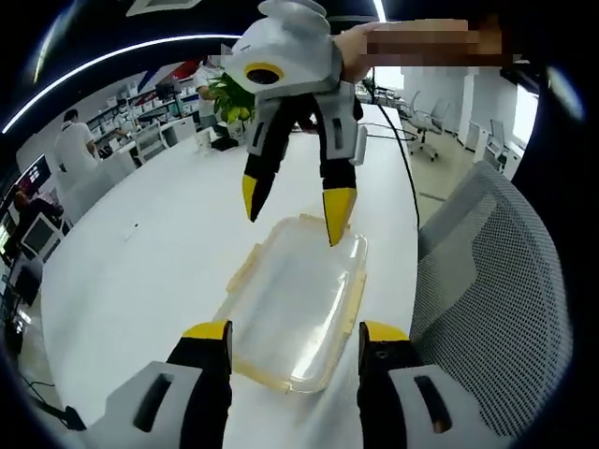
The z-distance from the camera to pixel [198, 76] is 110 cm.
The plant at [229, 98] sits 57 cm from the camera.
In this image, the depth of the white tabletop at [159, 243] is roughly 33 cm.
